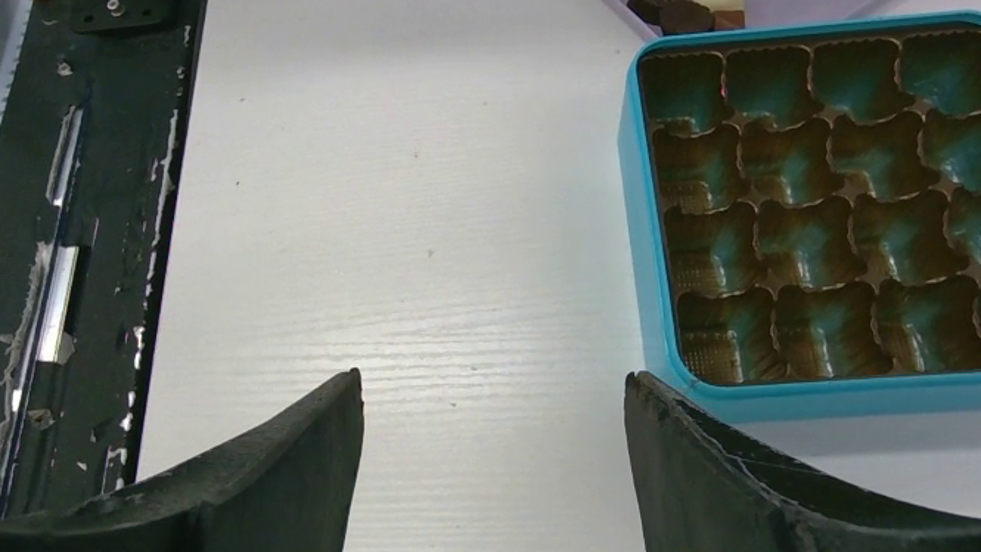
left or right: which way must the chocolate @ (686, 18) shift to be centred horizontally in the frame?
left
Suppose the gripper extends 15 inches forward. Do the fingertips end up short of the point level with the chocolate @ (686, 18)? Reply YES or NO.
NO
